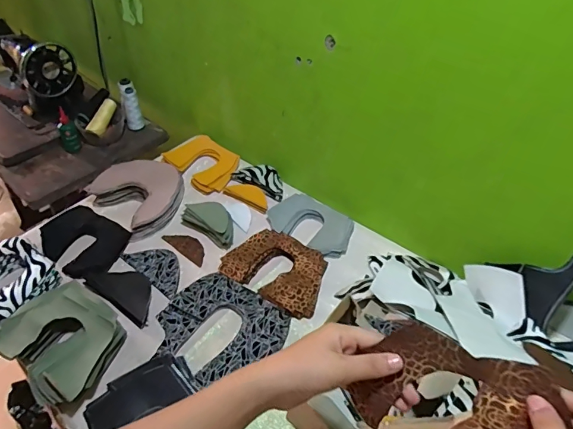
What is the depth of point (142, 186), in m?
0.878
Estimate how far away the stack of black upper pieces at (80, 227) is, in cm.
82.6
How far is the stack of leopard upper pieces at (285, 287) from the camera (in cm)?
75.1
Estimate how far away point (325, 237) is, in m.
0.816
